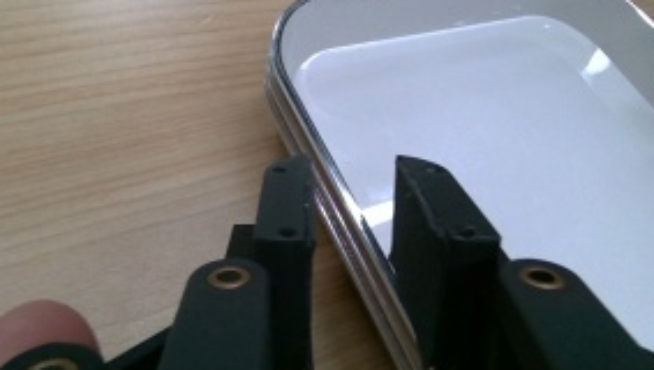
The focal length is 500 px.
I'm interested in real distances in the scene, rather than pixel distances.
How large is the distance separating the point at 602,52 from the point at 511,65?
44 millimetres

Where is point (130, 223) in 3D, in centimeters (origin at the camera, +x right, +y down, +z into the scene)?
(-5.1, 1.0, 12.9)

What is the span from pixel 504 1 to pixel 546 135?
5.5 centimetres

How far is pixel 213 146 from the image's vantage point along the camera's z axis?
0.486 feet

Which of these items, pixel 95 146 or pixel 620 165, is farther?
pixel 620 165

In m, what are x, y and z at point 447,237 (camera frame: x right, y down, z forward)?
(0.017, 0.007, 0.073)

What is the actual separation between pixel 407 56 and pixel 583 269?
9.1 centimetres

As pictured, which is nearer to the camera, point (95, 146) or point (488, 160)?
point (95, 146)

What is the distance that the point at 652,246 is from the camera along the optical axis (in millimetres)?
170

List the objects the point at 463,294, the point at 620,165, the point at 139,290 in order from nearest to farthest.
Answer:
the point at 463,294, the point at 139,290, the point at 620,165

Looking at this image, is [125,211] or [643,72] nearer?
[125,211]

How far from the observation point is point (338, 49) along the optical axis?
0.561 feet

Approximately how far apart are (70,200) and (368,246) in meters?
0.08

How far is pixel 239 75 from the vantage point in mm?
164

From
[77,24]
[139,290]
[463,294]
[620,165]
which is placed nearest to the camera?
[463,294]

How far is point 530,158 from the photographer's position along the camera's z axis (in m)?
0.17

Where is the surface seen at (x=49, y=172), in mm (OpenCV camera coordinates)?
(-74, -3, 130)

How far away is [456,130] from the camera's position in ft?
0.56

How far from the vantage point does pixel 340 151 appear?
15.2 centimetres

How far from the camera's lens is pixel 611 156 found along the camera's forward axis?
0.602 ft

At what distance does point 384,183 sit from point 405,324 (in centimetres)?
6.4

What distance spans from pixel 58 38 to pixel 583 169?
7.09 inches

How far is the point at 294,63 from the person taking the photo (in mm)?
161
